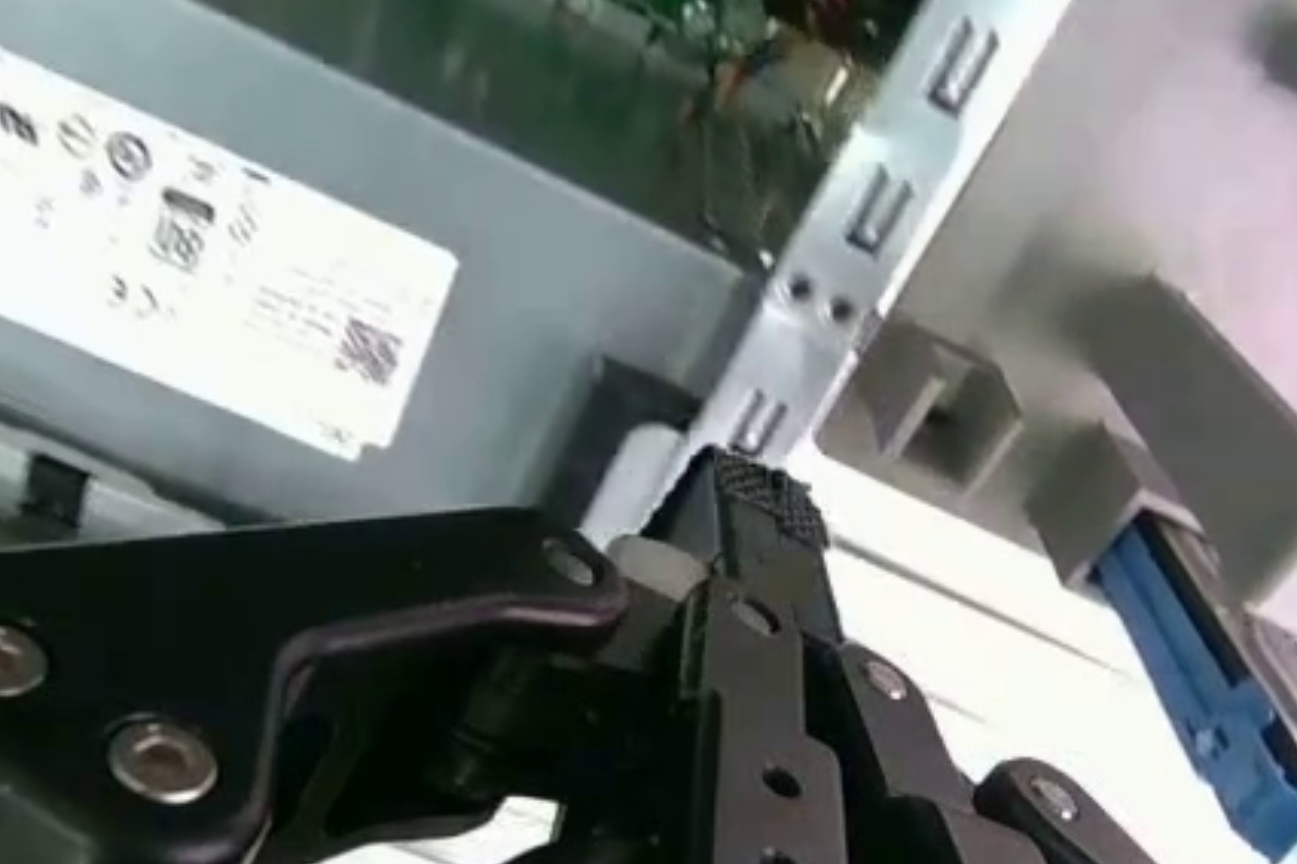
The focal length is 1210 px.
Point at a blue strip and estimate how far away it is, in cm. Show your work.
Position in the image: (1219, 715)
Edges: (1171, 716), (1243, 678)
Span in pixels = √((1243 - 1171)² + (716 - 678)²) = 81 px
Actual span ≈ 2.0 cm
Depth = focal length · actual span / span in pixels = 1210 · 2.0 / 81 = 29.9 cm
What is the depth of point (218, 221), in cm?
19.3
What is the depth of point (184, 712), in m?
0.08
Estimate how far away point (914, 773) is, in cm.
11.4
